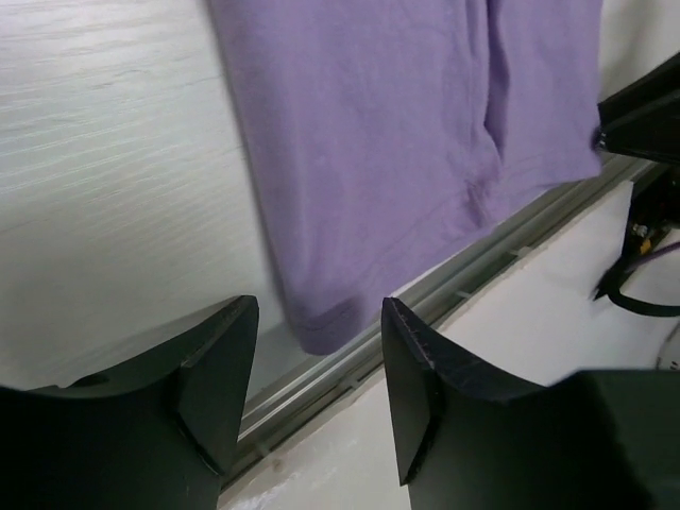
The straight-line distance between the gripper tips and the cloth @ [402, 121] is 0.081m.
